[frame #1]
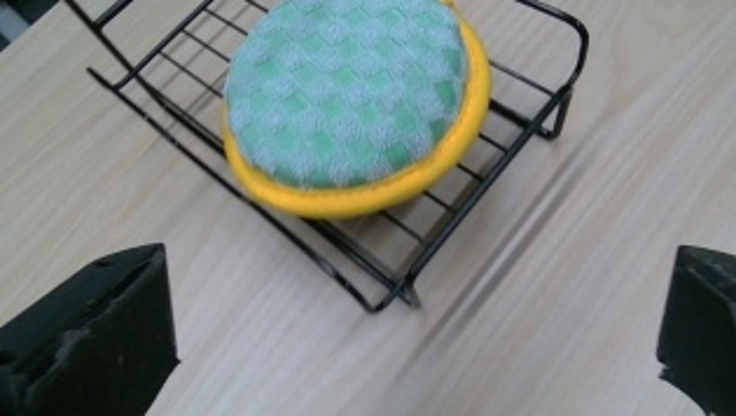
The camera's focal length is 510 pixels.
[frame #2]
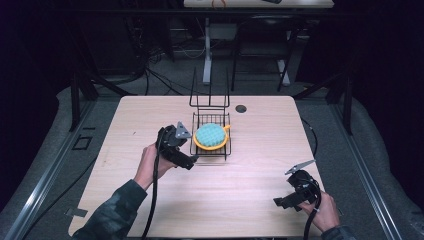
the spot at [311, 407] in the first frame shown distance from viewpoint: 21.6 centimeters
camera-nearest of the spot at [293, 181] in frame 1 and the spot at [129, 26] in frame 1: the spot at [293, 181] in frame 1
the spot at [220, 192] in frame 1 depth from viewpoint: 27.4 centimeters
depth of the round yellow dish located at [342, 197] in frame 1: 19.5 centimeters
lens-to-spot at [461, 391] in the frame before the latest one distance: 20.7 centimeters
